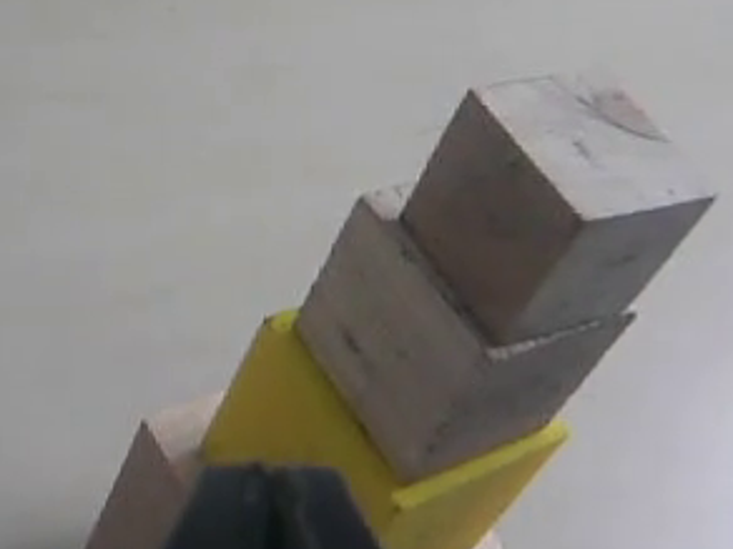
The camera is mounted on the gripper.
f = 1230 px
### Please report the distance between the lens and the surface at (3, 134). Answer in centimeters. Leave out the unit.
52

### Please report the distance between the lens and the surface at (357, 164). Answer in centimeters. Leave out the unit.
60

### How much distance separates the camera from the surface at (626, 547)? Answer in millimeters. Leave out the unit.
501

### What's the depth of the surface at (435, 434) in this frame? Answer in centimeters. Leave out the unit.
28

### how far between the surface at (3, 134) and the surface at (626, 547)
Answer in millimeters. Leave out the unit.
307

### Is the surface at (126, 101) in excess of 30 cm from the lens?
Yep

